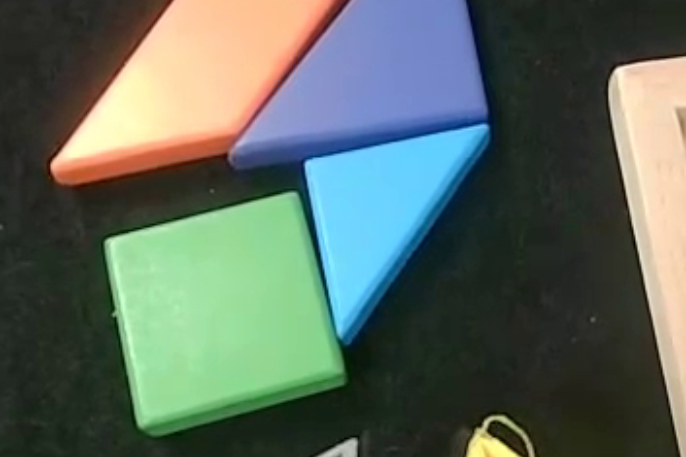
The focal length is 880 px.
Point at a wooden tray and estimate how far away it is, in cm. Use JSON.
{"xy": [651, 267], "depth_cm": 15.5}
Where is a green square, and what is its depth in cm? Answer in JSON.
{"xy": [226, 312], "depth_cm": 14.6}
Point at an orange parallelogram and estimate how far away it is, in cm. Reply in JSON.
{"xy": [214, 53], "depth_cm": 15.9}
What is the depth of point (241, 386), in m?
0.14
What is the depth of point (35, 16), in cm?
16.9
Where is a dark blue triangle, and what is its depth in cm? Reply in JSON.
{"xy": [381, 53], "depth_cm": 15.8}
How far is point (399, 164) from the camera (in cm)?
15.3
